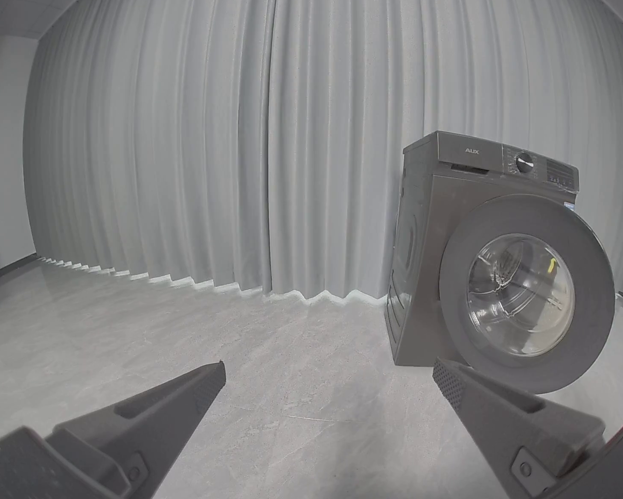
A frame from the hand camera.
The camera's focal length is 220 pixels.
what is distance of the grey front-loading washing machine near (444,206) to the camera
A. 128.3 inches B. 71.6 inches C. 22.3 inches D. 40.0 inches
C
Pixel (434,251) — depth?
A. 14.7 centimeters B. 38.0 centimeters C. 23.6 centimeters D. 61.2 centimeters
D
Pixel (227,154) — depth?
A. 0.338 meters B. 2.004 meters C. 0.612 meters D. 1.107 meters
D
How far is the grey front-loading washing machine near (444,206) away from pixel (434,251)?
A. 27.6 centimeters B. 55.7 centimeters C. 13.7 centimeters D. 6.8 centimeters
C
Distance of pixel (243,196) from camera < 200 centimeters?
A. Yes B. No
A
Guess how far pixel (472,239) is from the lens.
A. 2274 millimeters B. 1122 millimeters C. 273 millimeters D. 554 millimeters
D
